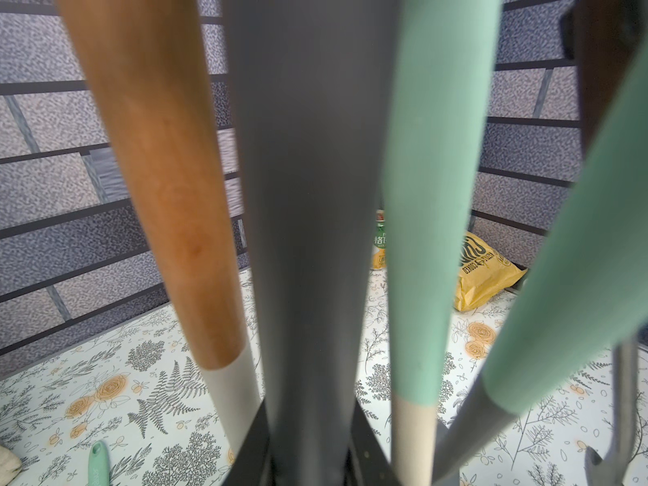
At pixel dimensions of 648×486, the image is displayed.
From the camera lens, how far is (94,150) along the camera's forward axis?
16.58 inches

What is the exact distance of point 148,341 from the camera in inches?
18.23

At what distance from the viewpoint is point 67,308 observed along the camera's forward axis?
0.46 meters

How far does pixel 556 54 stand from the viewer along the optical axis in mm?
470

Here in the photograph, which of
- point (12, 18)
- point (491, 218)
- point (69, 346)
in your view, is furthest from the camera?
point (491, 218)

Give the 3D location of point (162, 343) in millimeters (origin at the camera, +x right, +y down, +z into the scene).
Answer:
(-284, 164, 459)

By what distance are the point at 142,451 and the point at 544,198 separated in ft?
2.45

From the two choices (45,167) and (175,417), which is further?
(45,167)

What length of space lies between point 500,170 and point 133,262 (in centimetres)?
75.9

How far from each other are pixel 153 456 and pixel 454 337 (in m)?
0.46

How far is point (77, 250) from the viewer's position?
44.6 centimetres

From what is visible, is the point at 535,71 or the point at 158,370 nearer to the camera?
the point at 158,370

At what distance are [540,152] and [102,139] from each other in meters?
0.77

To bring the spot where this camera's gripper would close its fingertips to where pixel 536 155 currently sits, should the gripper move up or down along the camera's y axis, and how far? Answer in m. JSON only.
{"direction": "up", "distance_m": 0.201}

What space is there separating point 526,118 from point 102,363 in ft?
2.76

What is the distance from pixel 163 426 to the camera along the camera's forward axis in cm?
34.6

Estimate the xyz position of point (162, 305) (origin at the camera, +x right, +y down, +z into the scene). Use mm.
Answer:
(-350, 126, 566)

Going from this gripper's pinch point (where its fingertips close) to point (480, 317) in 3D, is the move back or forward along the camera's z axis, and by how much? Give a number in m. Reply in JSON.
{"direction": "forward", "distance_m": 0.410}

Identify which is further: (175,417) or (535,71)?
(535,71)

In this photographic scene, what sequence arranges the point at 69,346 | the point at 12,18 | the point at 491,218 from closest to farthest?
the point at 12,18
the point at 69,346
the point at 491,218

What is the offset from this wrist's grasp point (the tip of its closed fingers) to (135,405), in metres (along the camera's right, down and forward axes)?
(-0.261, 0.165, 0.273)

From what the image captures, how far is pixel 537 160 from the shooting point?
0.53m

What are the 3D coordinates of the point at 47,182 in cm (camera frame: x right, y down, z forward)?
(-43.1, -8.9, 39.4)

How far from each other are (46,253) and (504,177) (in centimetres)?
85.2

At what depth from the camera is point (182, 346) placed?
0.45m

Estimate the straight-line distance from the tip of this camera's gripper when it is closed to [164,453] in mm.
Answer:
350

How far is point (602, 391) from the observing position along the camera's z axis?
391 mm
